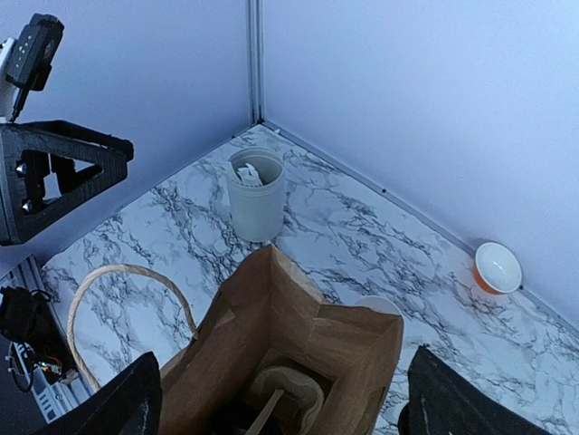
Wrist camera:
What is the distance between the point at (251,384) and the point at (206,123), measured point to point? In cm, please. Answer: 64.8 cm
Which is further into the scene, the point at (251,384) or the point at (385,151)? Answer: the point at (385,151)
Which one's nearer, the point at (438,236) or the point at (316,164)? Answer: the point at (438,236)
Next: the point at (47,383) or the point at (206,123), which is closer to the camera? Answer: the point at (47,383)
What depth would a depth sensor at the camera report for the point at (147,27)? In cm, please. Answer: 52.3 cm
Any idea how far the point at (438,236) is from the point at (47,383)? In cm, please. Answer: 84.5 cm
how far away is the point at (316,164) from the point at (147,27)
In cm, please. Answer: 50.8 cm
